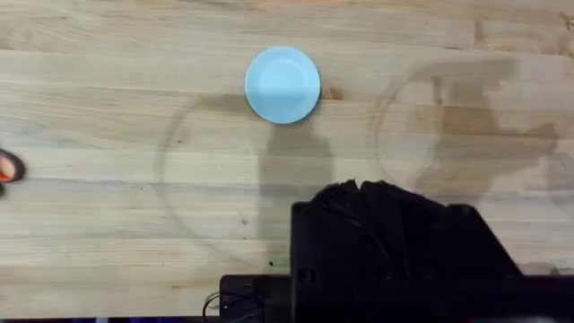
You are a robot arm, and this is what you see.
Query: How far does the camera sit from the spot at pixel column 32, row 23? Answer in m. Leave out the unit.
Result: 0.463
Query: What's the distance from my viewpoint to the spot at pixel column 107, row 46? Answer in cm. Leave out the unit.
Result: 47.5
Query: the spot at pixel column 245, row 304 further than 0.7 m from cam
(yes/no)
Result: No.
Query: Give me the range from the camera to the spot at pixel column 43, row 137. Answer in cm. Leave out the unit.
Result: 48.2
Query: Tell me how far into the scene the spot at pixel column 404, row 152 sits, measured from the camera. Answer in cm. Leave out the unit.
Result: 53.4
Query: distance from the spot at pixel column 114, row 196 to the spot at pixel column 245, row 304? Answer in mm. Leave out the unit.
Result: 265
